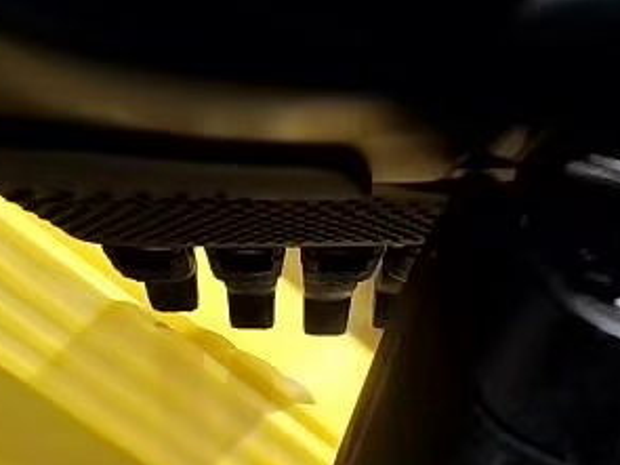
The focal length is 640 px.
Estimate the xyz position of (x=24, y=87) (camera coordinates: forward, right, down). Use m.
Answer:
(0.067, -0.028, -0.014)

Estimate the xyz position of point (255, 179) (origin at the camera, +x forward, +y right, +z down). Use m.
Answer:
(0.070, -0.006, -0.005)

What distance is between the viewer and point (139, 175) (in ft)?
0.240

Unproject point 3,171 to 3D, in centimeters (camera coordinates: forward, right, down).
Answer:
(7.6, -3.5, -0.7)

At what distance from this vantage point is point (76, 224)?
89 millimetres

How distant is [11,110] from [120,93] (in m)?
0.012

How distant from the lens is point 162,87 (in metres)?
0.066

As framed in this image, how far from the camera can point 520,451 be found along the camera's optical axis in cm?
6.1

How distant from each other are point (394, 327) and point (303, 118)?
0.083 ft

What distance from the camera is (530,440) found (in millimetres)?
61

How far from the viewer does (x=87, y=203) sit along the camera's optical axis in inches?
3.24

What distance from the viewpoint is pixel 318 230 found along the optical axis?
3.12 inches

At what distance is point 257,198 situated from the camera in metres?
0.075

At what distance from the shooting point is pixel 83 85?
67mm

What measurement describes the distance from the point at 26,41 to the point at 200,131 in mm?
17
